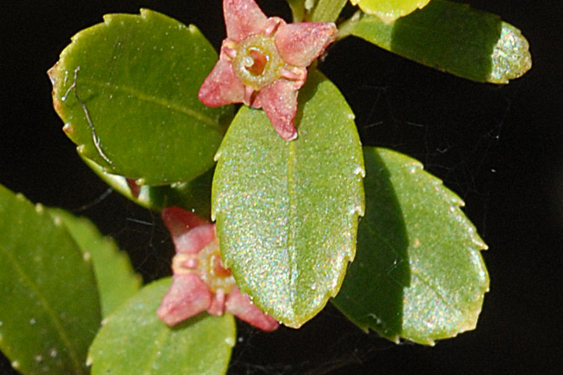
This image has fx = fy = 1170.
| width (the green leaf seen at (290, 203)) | 0.01 meters |
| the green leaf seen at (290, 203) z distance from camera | 0.07 meters |
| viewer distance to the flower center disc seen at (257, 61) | 0.07 meters |
